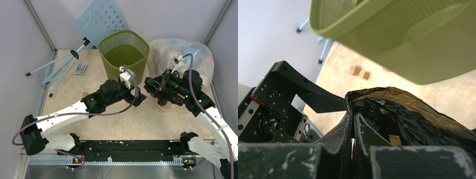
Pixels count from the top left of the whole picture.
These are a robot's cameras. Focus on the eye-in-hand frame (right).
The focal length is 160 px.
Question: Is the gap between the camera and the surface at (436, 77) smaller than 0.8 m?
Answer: yes

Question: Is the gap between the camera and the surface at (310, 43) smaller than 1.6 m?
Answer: yes

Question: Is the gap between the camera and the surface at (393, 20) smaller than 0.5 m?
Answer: yes

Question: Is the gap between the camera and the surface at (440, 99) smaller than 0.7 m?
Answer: yes

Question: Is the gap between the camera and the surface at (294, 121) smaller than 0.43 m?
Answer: yes

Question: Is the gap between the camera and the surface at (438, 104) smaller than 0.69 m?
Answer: yes

